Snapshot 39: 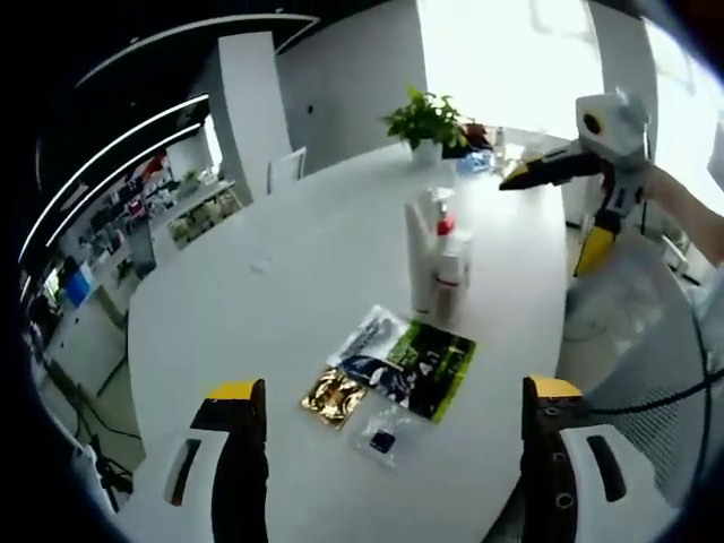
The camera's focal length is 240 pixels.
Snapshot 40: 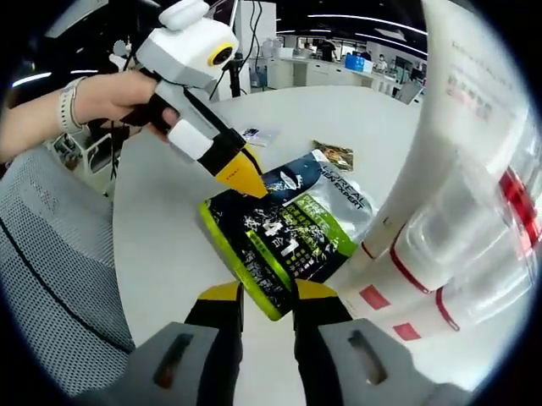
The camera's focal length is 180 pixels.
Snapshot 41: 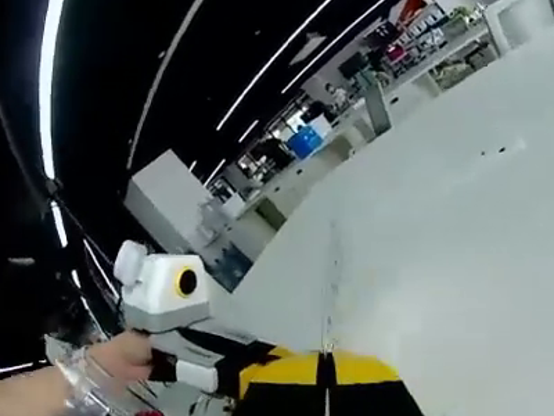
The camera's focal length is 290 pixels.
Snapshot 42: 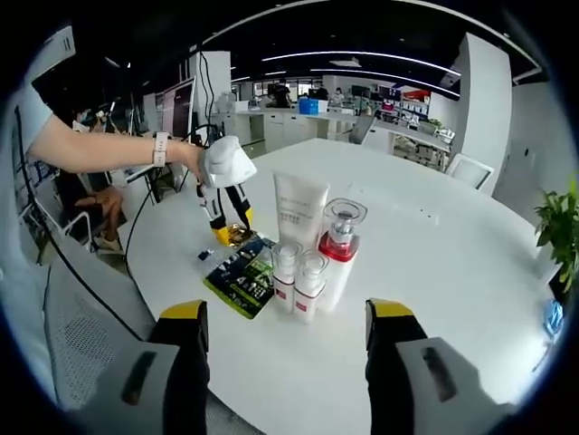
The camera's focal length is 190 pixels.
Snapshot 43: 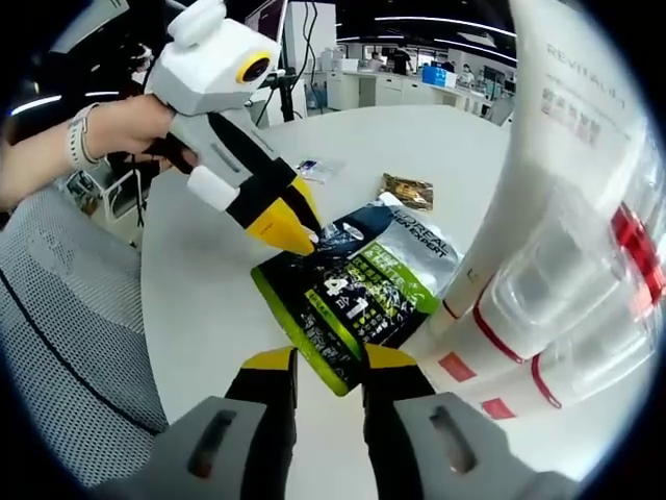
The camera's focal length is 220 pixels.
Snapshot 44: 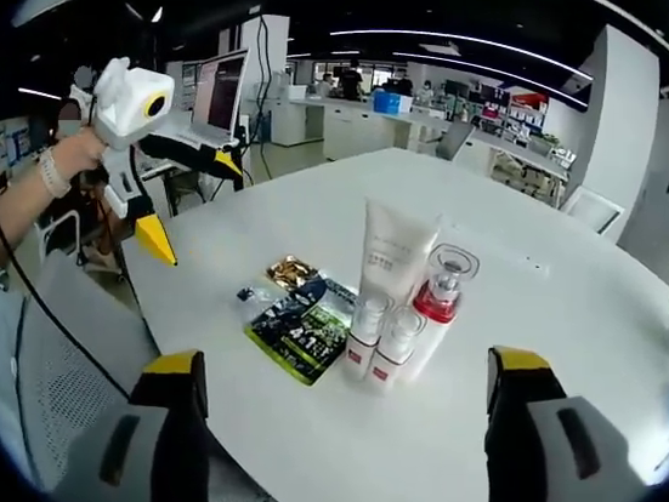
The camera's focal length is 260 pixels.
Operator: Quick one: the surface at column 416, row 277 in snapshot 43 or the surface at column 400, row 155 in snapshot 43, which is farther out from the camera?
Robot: The surface at column 400, row 155 in snapshot 43
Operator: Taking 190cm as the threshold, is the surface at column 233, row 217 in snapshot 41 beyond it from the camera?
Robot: Yes
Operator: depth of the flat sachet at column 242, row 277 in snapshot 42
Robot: Approximately 29.7cm
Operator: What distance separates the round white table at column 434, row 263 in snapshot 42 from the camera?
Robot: Approximately 30.2cm
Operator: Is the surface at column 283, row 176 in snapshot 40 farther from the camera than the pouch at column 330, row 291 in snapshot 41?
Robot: No
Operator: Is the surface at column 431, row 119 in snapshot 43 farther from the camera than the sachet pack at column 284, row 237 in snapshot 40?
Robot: Yes
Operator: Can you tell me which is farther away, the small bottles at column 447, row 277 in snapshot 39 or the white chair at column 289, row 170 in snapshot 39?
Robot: The white chair
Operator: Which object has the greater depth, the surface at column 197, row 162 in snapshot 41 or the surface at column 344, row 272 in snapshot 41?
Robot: The surface at column 197, row 162 in snapshot 41
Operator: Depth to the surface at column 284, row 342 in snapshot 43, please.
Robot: Approximately 12.8cm
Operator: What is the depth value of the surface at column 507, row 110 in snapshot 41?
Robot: Approximately 34.1cm
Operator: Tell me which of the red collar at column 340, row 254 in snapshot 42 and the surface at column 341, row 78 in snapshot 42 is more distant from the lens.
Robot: The surface at column 341, row 78 in snapshot 42
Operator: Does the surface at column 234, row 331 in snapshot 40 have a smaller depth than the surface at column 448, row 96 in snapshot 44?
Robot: Yes
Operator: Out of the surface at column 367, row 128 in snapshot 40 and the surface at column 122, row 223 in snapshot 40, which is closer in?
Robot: The surface at column 122, row 223 in snapshot 40
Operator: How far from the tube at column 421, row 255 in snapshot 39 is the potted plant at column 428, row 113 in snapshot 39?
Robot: Approximately 91.7cm
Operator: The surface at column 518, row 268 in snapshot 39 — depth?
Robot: Approximately 38.6cm
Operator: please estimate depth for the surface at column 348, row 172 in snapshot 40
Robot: Approximately 20.8cm
